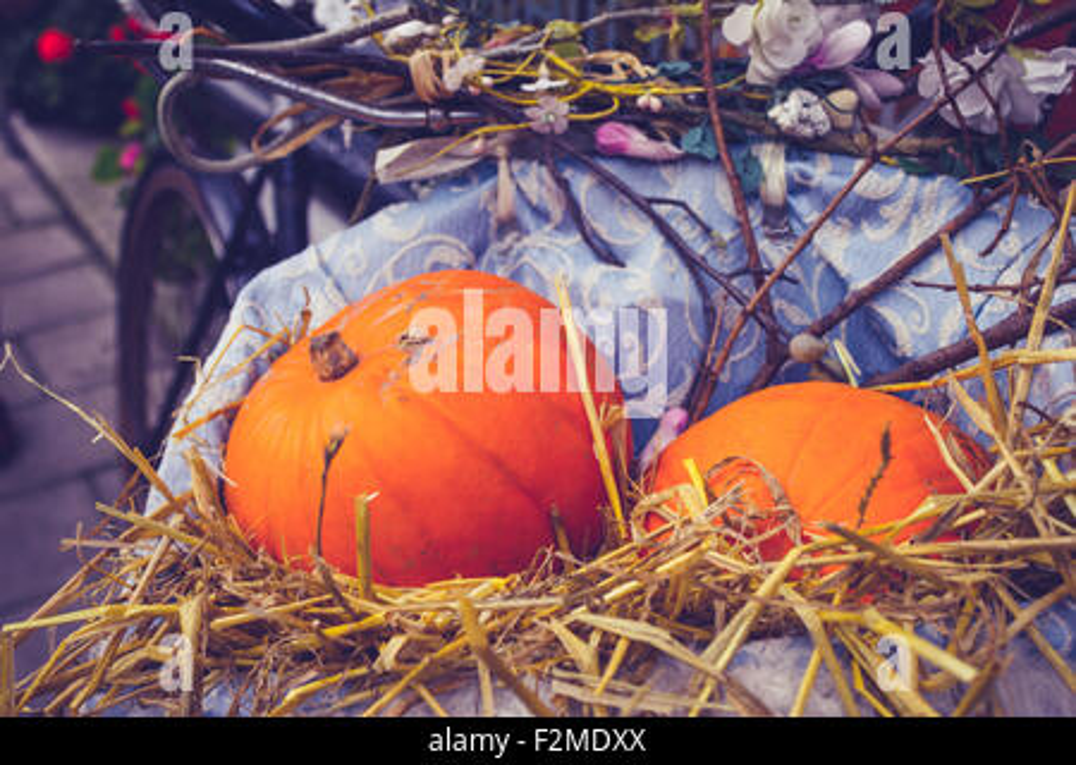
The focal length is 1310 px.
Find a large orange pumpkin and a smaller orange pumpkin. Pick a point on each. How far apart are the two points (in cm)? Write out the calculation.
Large orange pumpkin: at (422, 433), depth ≈ 82.8 cm
Smaller orange pumpkin: at (818, 462), depth ≈ 82.7 cm
Offset in the image plane ≈ 25.1 cm
Depth offset = 82.8 - 82.7 = 0.1 cm
Straight-line distance = √(offset in the image plane² + depth offset²) = √(25.1² + 0.1²) = 25.1 cm
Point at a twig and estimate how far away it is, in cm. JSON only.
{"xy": [579, 211], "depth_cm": 100.1}
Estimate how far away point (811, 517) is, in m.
0.81
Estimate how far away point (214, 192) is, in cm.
131.4
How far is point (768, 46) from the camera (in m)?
0.96
